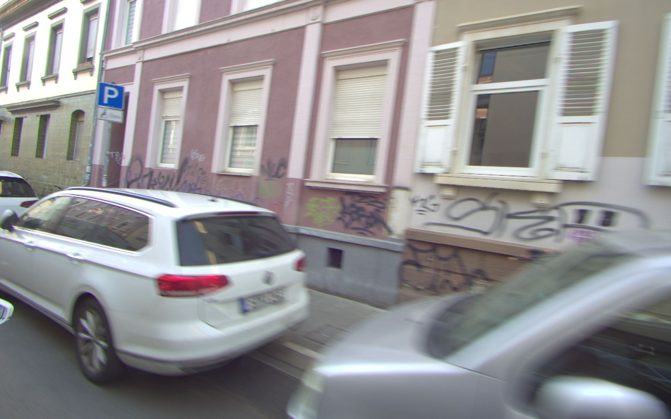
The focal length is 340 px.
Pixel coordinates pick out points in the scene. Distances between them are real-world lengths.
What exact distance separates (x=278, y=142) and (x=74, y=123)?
30.9 ft

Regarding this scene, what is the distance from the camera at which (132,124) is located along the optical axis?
945cm

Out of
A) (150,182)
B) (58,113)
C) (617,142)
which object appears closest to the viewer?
(617,142)

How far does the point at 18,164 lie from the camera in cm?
1392

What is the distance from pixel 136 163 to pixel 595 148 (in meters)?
9.95

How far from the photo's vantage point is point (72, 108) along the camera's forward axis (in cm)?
1160

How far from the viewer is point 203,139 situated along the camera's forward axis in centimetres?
780

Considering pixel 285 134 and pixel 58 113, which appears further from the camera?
pixel 58 113

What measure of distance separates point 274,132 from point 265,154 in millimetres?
464

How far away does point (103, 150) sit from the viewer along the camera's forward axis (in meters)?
10.5

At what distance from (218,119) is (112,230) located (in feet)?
17.2

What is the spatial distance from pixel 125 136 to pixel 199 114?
329 centimetres

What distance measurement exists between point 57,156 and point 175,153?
6358mm

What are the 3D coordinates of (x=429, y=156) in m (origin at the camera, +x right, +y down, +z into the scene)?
(1.36, -0.89, 5.08)

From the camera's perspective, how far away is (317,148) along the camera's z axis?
246 inches

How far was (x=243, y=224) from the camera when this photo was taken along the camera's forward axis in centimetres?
302

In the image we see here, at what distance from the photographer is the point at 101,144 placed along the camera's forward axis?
10.5 m

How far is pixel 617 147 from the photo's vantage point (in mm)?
3985

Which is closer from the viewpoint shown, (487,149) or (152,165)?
(487,149)

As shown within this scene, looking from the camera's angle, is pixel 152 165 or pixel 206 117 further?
pixel 152 165

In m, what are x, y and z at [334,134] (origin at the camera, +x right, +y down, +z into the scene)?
(-0.05, -1.48, 6.27)

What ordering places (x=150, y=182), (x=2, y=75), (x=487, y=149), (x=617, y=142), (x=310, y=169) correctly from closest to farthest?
1. (x=617, y=142)
2. (x=310, y=169)
3. (x=487, y=149)
4. (x=150, y=182)
5. (x=2, y=75)

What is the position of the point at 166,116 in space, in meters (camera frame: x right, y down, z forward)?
(-4.44, -2.56, 8.98)
